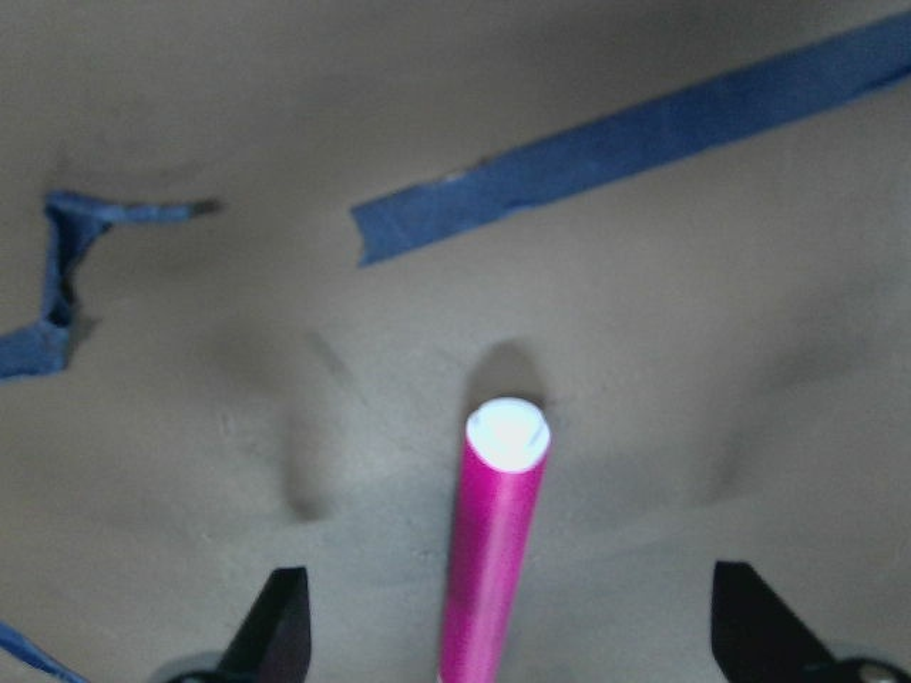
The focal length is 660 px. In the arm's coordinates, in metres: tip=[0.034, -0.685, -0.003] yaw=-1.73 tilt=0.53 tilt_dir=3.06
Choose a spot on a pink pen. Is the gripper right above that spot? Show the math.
Pink pen: at (493, 571)
Spot straight below the gripper: (508, 584)
Gap right in the picture: about -0.005 m
Gap up in the picture: about 0.023 m
Picture right, in the arm's axes = (cos(yaw), sin(yaw)) = (cos(-1.73), sin(-1.73)) = (-0.159, -0.987)
Picture up, in the arm's axes = (-sin(yaw), cos(yaw)) = (0.987, -0.159)
Move = gap right * picture right + gap up * picture up = -0.005 * (-0.159, -0.987) + 0.023 * (0.987, -0.159) = (0.023, 0.001) m
Target = tip + move = (0.034, -0.685) + (0.023, 0.001) = (0.057, -0.684) m
Length of the move = sqrt(0.023^2 + 0.001^2) = 0.023 m
Lined up (within 0.02 m)? 0.023 >= 0.02, so no
